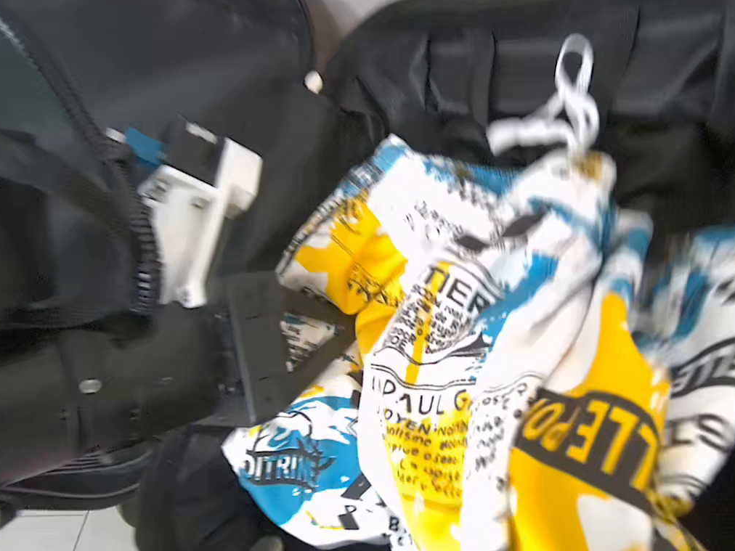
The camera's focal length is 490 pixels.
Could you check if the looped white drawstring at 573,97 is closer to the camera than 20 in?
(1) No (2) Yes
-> 2
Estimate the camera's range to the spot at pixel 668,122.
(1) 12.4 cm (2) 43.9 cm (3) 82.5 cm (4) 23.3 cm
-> 4
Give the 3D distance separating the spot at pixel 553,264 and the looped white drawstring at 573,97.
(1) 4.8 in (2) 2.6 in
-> 1
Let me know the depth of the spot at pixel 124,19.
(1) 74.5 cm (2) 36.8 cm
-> 2
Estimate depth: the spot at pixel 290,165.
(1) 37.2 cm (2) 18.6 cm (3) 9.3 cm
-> 1
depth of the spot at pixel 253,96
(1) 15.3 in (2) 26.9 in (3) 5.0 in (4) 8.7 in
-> 1
